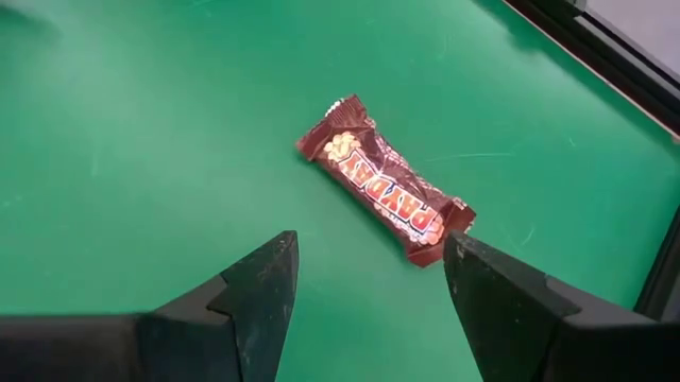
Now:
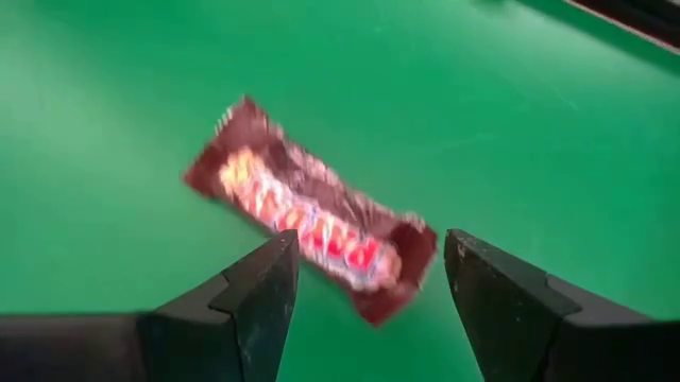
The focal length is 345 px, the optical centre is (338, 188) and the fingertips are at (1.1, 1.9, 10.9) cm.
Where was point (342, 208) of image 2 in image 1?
[411, 185]
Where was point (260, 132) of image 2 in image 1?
[359, 122]
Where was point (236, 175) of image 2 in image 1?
[339, 150]
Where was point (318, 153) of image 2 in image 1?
[393, 146]
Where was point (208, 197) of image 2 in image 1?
[315, 165]
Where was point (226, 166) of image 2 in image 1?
[332, 143]
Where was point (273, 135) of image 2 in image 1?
[368, 126]
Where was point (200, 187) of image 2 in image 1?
[309, 156]
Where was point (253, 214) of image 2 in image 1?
[348, 180]
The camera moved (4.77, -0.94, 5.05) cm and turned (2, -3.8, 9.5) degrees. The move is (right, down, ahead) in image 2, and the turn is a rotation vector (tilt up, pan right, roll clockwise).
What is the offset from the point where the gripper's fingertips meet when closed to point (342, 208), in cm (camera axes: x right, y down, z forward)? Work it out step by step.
In image 1: (411, 185)
Lens distortion: small
Corrected for the turn = (411, 185) rotated by (-2, 3.8, -9.5) degrees = (435, 183)
Parallax in x = 435 - 342 = 93 px
Pixels from centre = 435 - 338 = 97 px
Depth = (focal length * move right - pixels from centre * move ahead) / parallax = (345 * 4.77 - 97 * 5.05) / 93 = (1645.65 - 489.85) / 93 = 1155.8 / 93 = 12.4 cm
Right of the camera = (x - centre x) * depth / focal length = (342 - 338) * 12.4 / 345 = 0.1 cm
Down from the camera = (y - centre y) * depth / focal length = (208 - 188) * 12.4 / 345 = 0.7 cm
From the fingertips = (right, down, depth) - fingertips = (0.1, 0.7, 12.4) - (1.1, 1.9, 10.9) = (-1.0, -1.2, 1.5) cm
Between the fingers? no
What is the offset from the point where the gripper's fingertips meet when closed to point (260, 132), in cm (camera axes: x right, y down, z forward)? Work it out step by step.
In image 1: (359, 122)
Lens distortion: small
Corrected for the turn = (359, 122) rotated by (-2, 3.8, -9.5) degrees = (372, 130)
Parallax in x = 372 - 260 = 112 px
Pixels from centre = 372 - 338 = 34 px
Depth = (focal length * move right - pixels from centre * move ahead) / parallax = (345 * 4.77 - 34 * 5.05) / 112 = (1645.65 - 171.7) / 112 = 1473.95 / 112 = 13.2 cm
Right of the camera = (x - centre x) * depth / focal length = (260 - 338) * 13.2 / 345 = -3.0 cm
Down from the camera = (y - centre y) * depth / focal length = (132 - 188) * 13.2 / 345 = -2.1 cm
From the fingertips = (right, down, depth) - fingertips = (-3.0, -2.1, 13.2) - (1.1, 1.9, 10.9) = (-4.1, -4.0, 2.3) cm
Between the fingers? no
